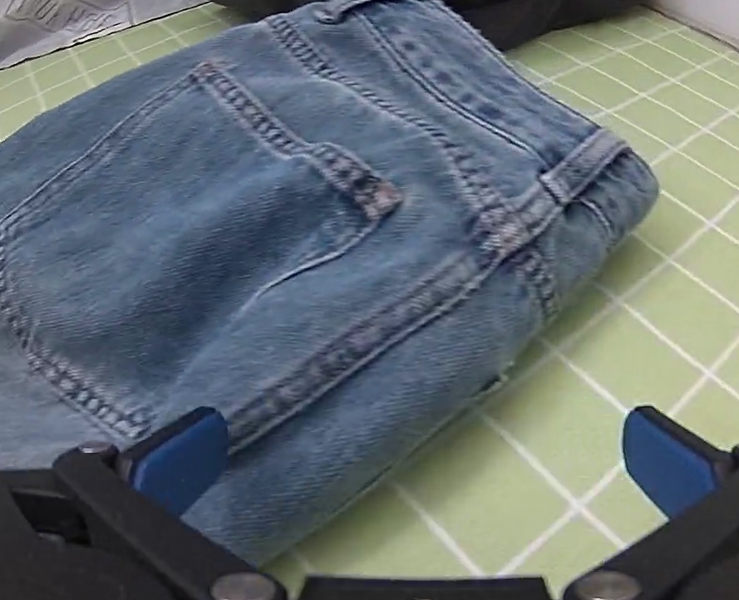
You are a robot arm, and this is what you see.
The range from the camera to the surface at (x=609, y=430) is 193 mm.
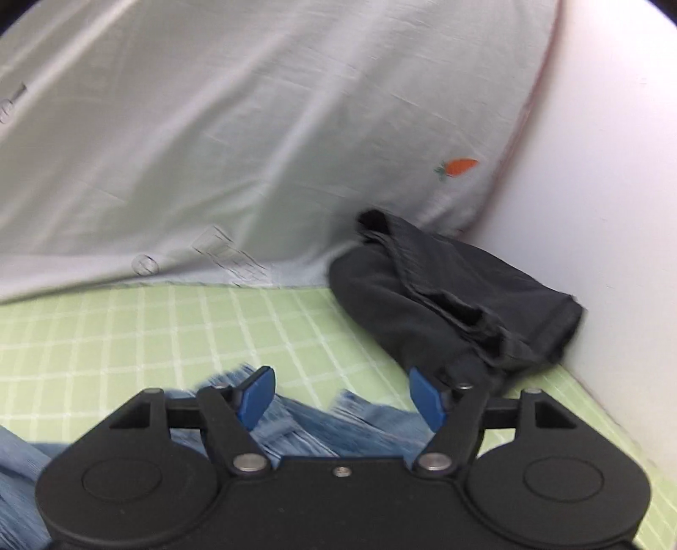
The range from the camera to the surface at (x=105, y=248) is 302 mm.
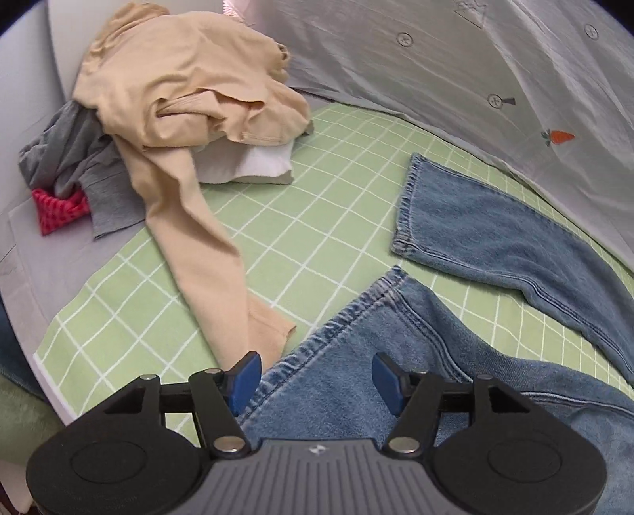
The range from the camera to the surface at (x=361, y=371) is 215 mm.
